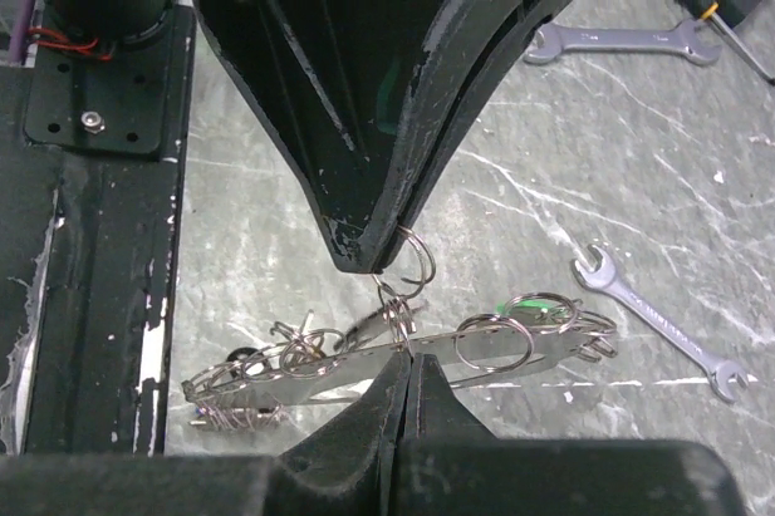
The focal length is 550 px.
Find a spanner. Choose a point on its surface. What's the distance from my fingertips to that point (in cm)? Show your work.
Where the fingertips would meet: at (415, 367), depth ≈ 14.9 cm
Spanner: at (655, 320), depth ≈ 41.7 cm
Ahead = object depth - fingertip depth = 41.7 - 14.9 = 26.8 cm
Right of the fingertips ≈ 17.3 cm
Down from the fingertips ≈ -0.2 cm
Distance = sqrt(ahead^2 + right^2 + down^2) = sqrt(26.8^2 + 17.3^2 + (-0.2)^2) = 31.9 cm
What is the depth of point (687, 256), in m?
0.447
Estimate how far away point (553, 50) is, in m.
0.451
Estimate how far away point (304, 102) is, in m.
0.133
